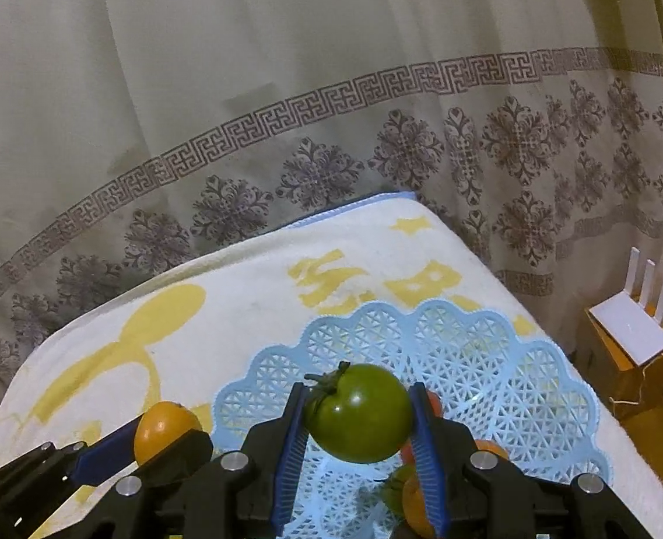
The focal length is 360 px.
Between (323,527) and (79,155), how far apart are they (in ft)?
2.04

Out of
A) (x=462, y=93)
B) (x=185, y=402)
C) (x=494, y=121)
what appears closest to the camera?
(x=185, y=402)

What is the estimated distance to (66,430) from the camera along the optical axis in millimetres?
319

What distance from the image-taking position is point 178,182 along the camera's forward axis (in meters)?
0.54

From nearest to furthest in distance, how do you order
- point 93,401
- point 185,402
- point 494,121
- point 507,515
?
point 507,515 < point 185,402 < point 93,401 < point 494,121

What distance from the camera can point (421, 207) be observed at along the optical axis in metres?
0.47

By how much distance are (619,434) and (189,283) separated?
540 millimetres

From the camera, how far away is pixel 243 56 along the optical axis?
463mm

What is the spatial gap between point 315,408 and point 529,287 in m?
0.65

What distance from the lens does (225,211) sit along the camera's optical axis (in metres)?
0.58

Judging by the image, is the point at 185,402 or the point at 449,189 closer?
the point at 185,402

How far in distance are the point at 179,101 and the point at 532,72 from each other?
20.88 inches

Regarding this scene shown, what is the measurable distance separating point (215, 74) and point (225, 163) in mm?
147

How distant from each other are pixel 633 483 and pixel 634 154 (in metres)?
0.81

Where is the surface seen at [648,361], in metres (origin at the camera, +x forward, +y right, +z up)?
(0.568, 0.736, -0.195)

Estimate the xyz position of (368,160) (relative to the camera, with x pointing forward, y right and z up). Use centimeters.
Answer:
(57.1, 5.8, 18.1)

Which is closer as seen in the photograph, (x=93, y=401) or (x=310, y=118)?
(x=93, y=401)

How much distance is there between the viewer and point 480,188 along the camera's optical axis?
1.641 ft

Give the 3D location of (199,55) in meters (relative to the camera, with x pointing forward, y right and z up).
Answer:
(0.447, -0.203, 0.328)

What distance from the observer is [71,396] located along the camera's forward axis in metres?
0.37

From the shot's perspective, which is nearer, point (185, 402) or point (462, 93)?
point (185, 402)

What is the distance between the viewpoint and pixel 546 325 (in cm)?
71.5

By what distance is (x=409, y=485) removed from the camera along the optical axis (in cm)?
13.2
